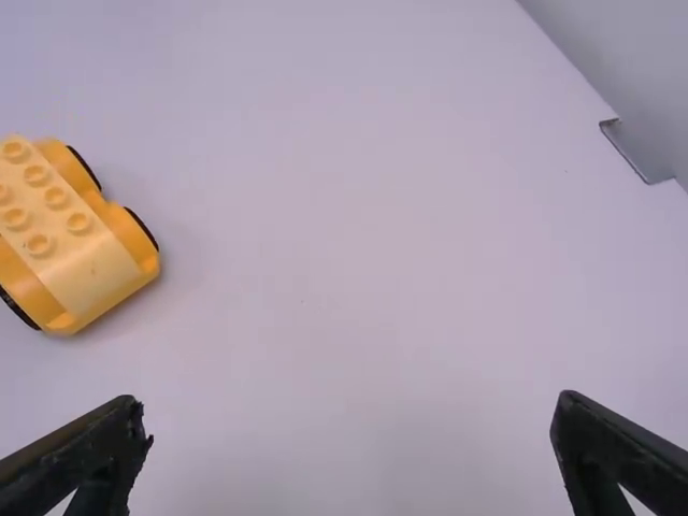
- Advance the TCP 17 cm along its approach direction: would it remain short of the orange-yellow plastic brick? (Y/N)
- N
